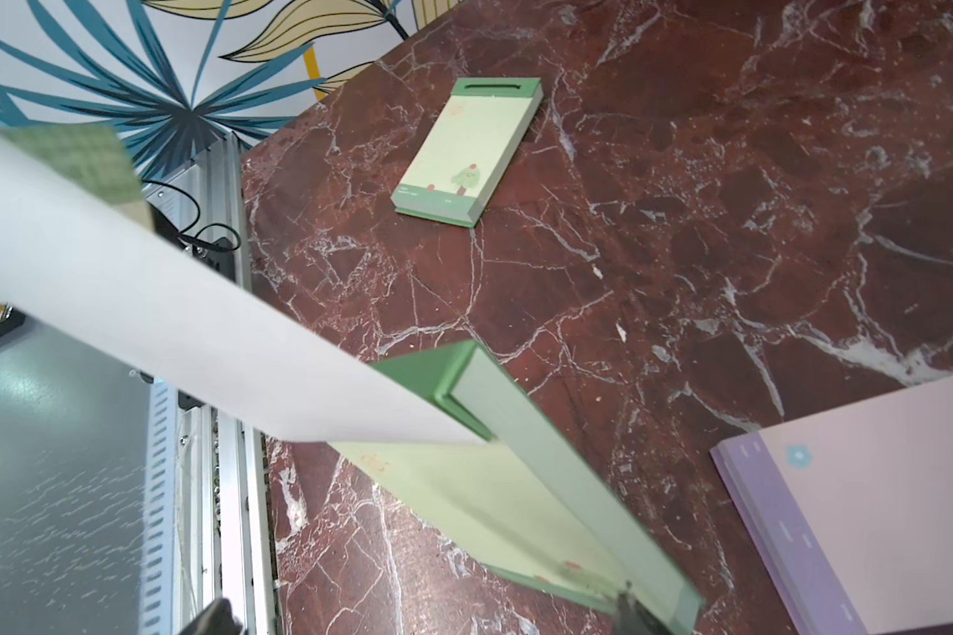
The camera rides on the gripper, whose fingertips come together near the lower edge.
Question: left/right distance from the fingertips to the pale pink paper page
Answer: Right by 23.6 cm

